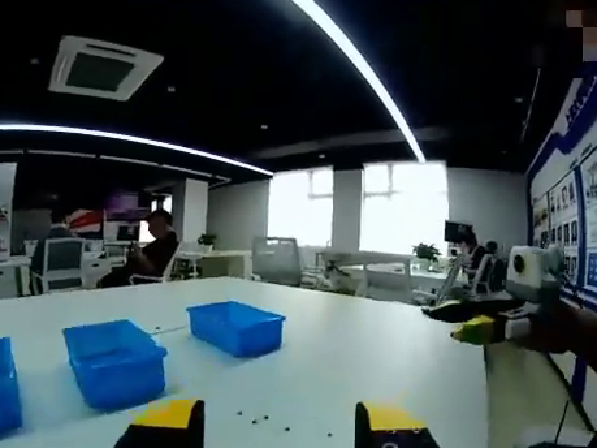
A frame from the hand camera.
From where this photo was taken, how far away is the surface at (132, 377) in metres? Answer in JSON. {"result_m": 0.230}
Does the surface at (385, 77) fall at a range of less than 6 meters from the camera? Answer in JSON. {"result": true}
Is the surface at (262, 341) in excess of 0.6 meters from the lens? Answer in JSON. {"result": false}
